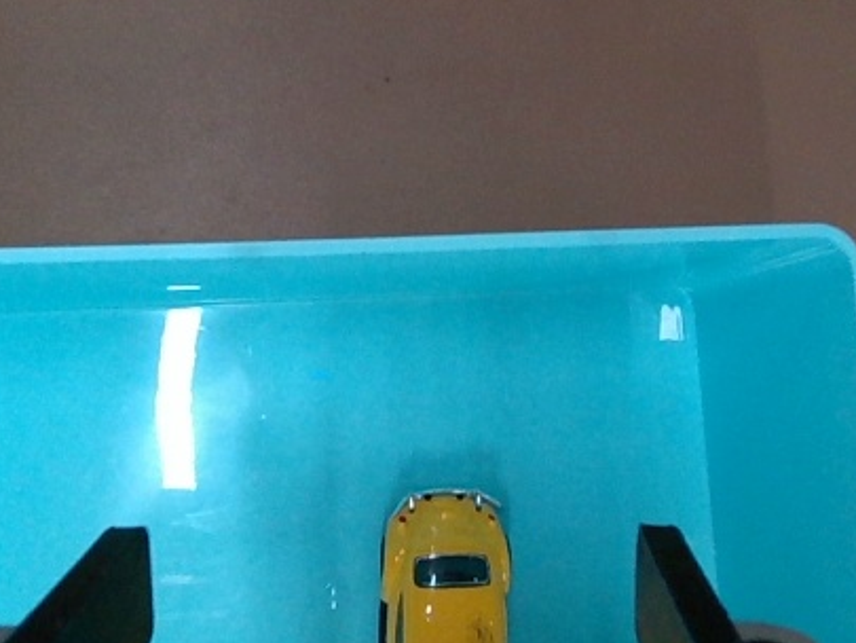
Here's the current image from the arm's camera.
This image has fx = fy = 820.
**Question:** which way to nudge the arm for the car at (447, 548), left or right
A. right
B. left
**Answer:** A

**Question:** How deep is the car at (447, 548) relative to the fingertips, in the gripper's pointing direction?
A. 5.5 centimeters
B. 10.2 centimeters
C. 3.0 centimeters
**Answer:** B

